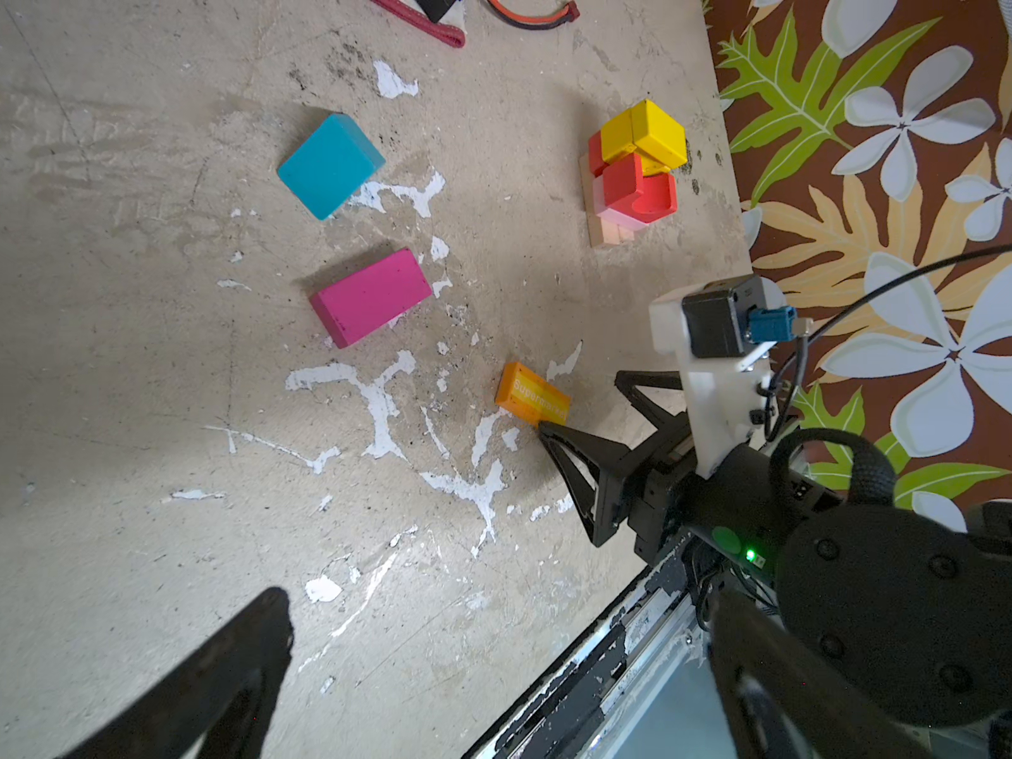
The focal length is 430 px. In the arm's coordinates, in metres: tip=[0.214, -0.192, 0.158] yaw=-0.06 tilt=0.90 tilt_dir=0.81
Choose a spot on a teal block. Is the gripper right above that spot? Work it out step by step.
Teal block: pixel (332, 164)
Spot straight below the gripper: (302, 532)
Gap right in the picture ≈ -0.004 m
Gap up in the picture ≈ 0.170 m
Picture right, in the arm's axes = (cos(yaw), sin(yaw)) = (cos(-0.06), sin(-0.06)) = (0.998, -0.060)
Picture up, in the arm's axes = (-sin(yaw), cos(yaw)) = (0.060, 0.998)
Move = gap right × picture right + gap up × picture up = -0.004 × (0.998, -0.060) + 0.170 × (0.060, 0.998) = (0.006, 0.170) m
Target = tip + move = (0.214, -0.192) + (0.006, 0.170) = (0.220, -0.022) m
Distance to move = √(0.006² + 0.170²) = 0.170 m
Lined up (within 0.02 m)? 0.170 ≥ 0.02, so no
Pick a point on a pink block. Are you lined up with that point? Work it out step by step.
Pink block: pixel (382, 291)
Spot straight below the gripper: (302, 532)
Gap right in the picture ≈ 0.027 m
Gap up in the picture ≈ 0.116 m
Picture right, in the arm's axes = (cos(yaw), sin(yaw)) = (cos(-0.06), sin(-0.06)) = (0.998, -0.060)
Picture up, in the arm's axes = (-sin(yaw), cos(yaw)) = (0.060, 0.998)
Move = gap right × picture right + gap up × picture up = 0.027 × (0.998, -0.060) + 0.116 × (0.060, 0.998) = (0.034, 0.114) m
Target = tip + move = (0.214, -0.192) + (0.034, 0.114) = (0.248, -0.078) m
Distance to move = √(0.034² + 0.114²) = 0.119 m
Lined up (within 0.02 m)? 0.119 ≥ 0.02, so no
